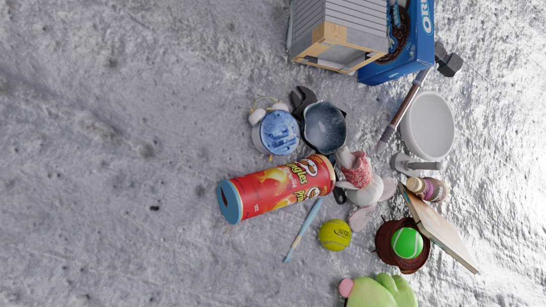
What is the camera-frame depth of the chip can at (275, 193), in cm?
87.4
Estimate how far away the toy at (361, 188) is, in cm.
98.7
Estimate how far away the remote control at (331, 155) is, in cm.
98.7
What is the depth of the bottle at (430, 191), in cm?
110.3
